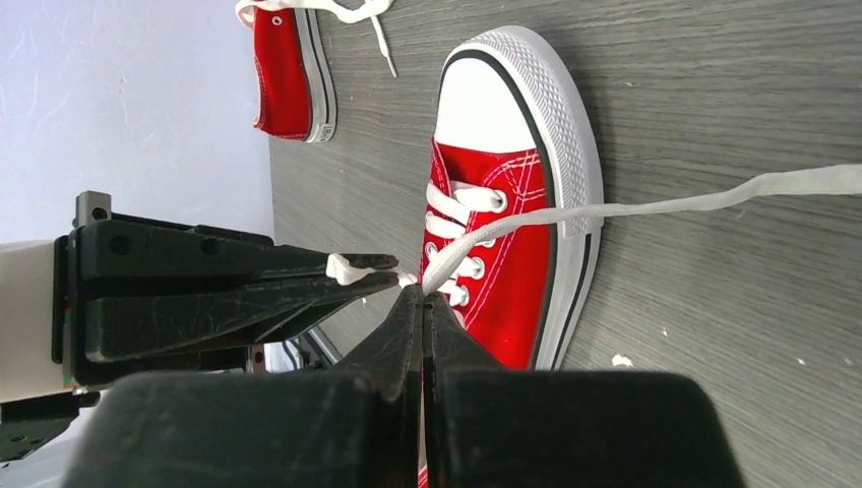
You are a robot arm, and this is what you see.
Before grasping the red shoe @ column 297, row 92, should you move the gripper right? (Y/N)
N

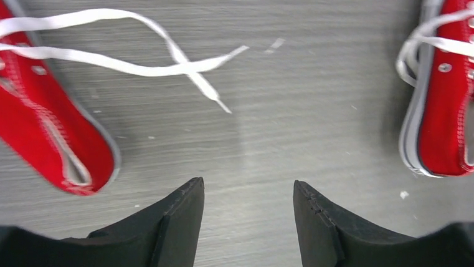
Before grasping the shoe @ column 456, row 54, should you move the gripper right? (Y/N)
Y

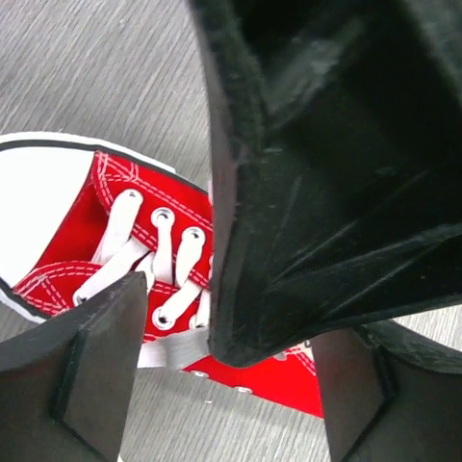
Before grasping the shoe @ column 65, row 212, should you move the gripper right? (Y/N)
N

